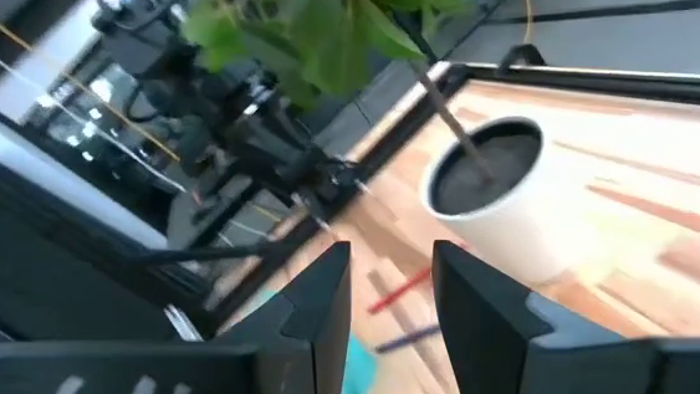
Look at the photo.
Q1. Which is closer to where the photo was taken from, the point at (289,334) or the point at (75,123)? Tell me briefly.
A1. The nearer one is the point at (289,334).

Q2. Which is closer to where the photo was taken from, the point at (205,179) or the point at (555,210)? Tell me briefly.
A2. The nearer one is the point at (555,210).

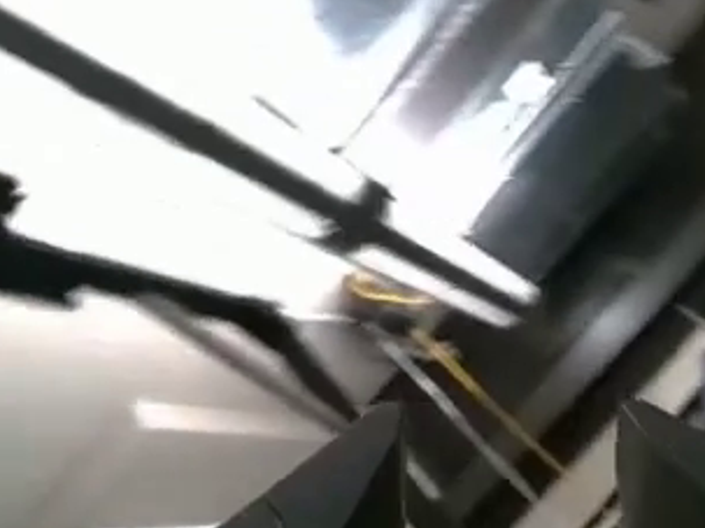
Q3. Which is closer to where the photo was taken from, the point at (429,338) or the point at (336,233)? Tell me briefly.
A3. The nearer one is the point at (336,233).

Q4. Which is closer to where the photo was taken from, the point at (419,26) or the point at (657,170)? Tell me briefly.
A4. The nearer one is the point at (419,26).

